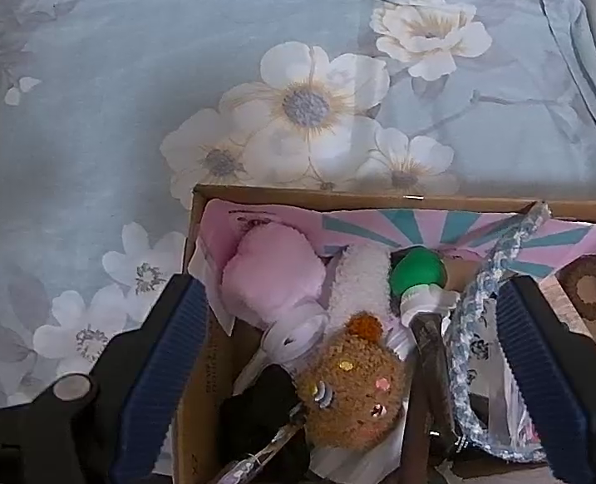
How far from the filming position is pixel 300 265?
0.28 meters

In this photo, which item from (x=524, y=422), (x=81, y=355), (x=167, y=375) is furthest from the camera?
(x=81, y=355)

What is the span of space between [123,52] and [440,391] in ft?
1.12

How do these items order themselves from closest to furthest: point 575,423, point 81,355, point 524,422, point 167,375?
point 575,423, point 167,375, point 524,422, point 81,355

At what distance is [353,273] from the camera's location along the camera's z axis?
29.4cm

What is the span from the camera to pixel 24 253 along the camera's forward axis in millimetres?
349

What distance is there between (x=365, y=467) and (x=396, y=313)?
0.09 meters

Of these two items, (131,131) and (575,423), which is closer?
(575,423)

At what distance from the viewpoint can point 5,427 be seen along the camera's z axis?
0.07 meters

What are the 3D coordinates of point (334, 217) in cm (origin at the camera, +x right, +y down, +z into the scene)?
(1.8, -1.2, 25.7)

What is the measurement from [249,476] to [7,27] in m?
0.43

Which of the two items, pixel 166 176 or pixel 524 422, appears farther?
pixel 166 176

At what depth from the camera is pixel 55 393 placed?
3.10 inches

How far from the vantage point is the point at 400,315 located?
281 mm

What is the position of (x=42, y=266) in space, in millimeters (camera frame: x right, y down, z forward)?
(-188, 25, 347)

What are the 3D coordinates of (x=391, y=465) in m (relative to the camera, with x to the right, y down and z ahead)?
(0.048, 0.126, 0.264)

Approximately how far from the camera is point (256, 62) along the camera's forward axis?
377 millimetres

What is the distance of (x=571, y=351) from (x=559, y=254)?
0.22m

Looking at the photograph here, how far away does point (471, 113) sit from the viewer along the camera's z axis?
359 millimetres

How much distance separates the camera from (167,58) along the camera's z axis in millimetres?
381

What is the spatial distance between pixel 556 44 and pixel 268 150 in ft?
0.85

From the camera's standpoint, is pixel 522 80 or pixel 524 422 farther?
pixel 522 80

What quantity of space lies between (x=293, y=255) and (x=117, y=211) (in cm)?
15.3
